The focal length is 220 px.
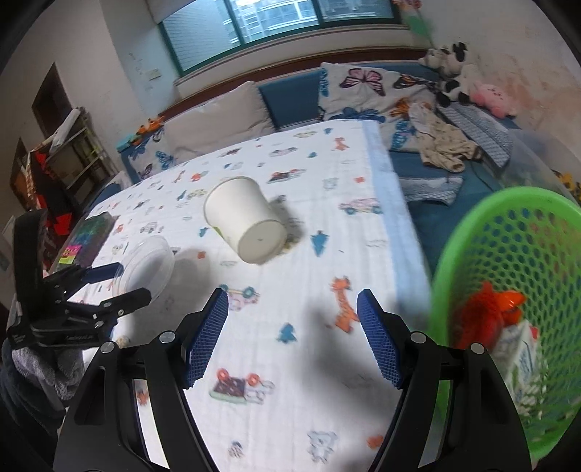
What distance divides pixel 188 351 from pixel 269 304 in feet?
0.431

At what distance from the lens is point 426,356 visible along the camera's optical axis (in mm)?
60

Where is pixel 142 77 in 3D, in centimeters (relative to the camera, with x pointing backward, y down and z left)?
(-111.0, -121.3, 115.7)

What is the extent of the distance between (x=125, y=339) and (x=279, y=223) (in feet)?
0.819

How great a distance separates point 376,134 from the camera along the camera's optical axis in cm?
36.1

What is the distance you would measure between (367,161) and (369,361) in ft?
0.873

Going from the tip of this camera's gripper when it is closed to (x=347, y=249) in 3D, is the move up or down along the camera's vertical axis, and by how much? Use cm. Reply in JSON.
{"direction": "up", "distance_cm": 2.1}

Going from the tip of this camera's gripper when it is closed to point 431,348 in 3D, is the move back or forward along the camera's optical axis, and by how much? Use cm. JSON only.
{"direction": "back", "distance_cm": 6.6}

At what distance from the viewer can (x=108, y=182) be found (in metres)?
1.405

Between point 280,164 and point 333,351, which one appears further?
point 280,164

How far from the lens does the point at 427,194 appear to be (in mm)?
603

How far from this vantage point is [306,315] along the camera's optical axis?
180 millimetres

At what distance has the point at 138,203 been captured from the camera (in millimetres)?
470

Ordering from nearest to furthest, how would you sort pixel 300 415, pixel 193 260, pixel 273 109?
pixel 300 415 < pixel 193 260 < pixel 273 109

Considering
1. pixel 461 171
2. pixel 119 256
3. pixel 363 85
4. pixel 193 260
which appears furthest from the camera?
pixel 363 85

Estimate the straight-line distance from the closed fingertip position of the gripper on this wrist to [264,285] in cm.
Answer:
8.9

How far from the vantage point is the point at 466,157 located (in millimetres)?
664

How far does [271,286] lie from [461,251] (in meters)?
0.180

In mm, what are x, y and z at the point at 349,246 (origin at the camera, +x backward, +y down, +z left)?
(-215, 12, -56)

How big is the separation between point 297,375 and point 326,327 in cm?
4.6

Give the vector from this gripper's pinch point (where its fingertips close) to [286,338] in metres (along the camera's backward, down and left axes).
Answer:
(-0.041, 0.049, 0.006)

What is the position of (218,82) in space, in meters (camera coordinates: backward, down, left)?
(-1.500, -1.286, 0.623)

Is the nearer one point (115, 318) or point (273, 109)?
point (115, 318)

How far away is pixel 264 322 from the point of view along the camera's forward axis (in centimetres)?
18.5

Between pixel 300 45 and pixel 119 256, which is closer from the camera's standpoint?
pixel 119 256

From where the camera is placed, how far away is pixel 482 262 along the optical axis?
0.207 m

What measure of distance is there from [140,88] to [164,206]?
1.538 meters
